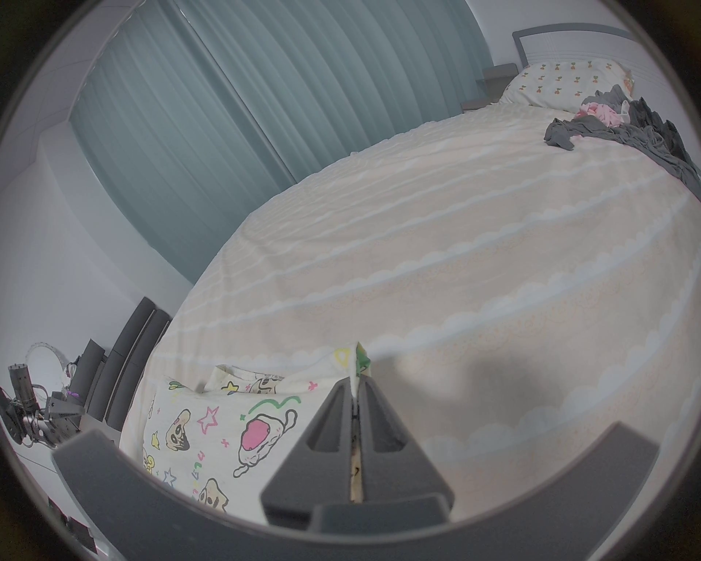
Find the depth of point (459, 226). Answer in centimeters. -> 18.6cm
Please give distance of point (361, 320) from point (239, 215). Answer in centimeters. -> 160.1cm
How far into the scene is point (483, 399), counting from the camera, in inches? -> 3.3in
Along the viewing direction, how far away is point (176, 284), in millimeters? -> 1592mm
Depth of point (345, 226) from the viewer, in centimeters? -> 31.1cm
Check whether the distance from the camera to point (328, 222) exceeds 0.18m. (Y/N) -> Y
